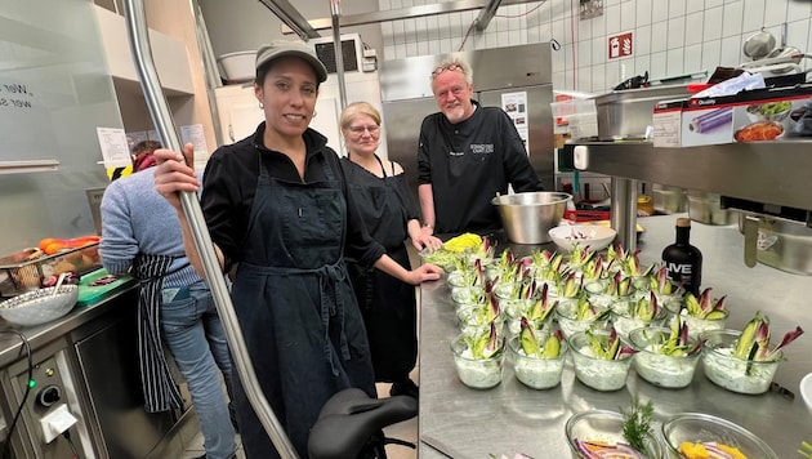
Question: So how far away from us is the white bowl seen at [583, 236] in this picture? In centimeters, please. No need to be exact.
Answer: It's roughly 137 cm from the lens.

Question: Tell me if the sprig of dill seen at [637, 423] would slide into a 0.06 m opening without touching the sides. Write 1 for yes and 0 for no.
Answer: 1

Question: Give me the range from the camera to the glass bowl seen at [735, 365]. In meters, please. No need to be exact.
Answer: Somewhere near 0.74 m.

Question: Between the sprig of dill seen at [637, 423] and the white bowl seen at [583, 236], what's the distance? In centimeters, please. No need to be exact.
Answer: ~77 cm

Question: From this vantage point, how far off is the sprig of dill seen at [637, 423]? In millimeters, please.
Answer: About 664 mm.

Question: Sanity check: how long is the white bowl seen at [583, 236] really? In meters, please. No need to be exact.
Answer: I'd say 0.18 m.

